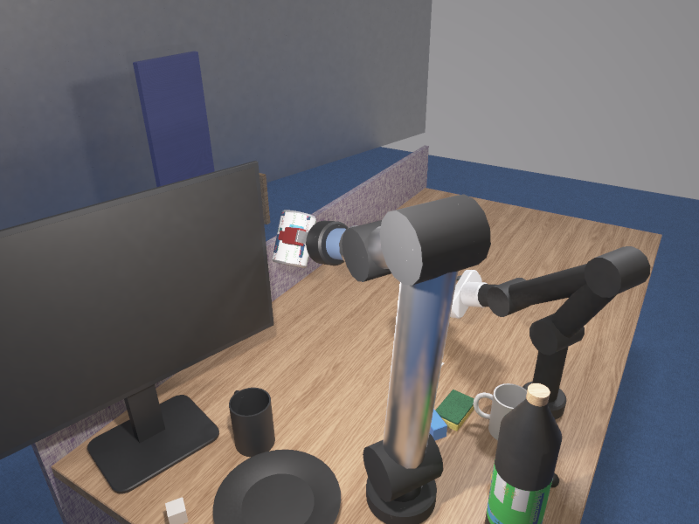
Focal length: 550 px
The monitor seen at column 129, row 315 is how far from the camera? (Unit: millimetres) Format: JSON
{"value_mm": 973}
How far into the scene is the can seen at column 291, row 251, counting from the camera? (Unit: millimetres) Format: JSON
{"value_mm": 1115}
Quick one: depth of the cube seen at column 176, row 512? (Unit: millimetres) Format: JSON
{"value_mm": 938}
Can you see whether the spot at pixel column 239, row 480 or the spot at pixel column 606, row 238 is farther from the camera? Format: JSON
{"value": "spot at pixel column 606, row 238"}
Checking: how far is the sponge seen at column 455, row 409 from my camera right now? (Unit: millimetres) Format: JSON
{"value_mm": 1150}
